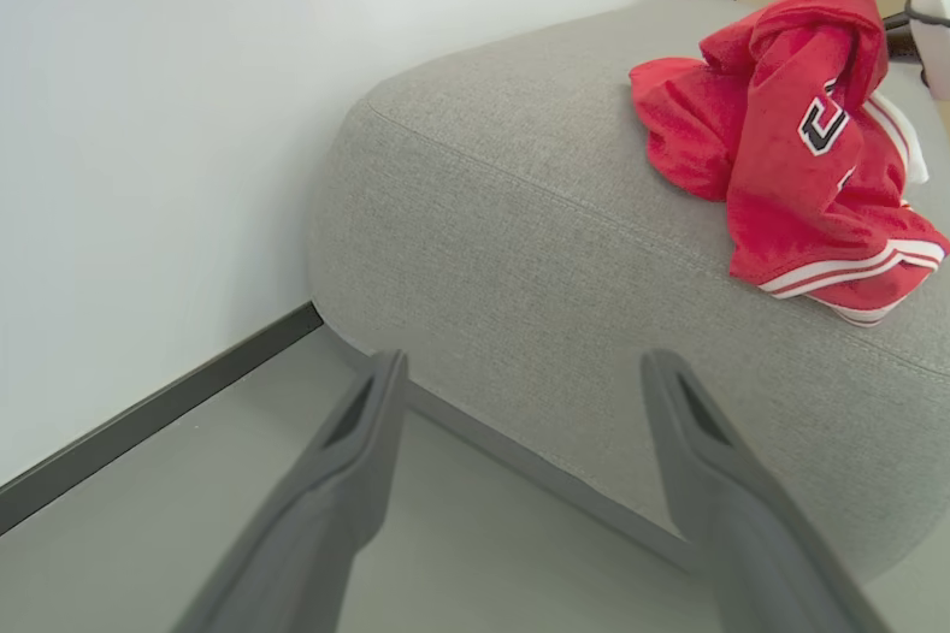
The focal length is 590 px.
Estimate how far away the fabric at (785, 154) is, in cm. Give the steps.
Physical size: about 18.1 cm
Opposite edges: (743, 19), (833, 310)
Apparent size = sqrt((833 - 743)^2 + (310 - 19)^2) = 305 px
Depth = focal length * physical size / apparent size = 590 * 18.1 / 305 = 35.0 cm
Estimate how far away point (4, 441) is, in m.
0.41
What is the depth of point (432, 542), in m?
0.51
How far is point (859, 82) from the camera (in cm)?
31.4
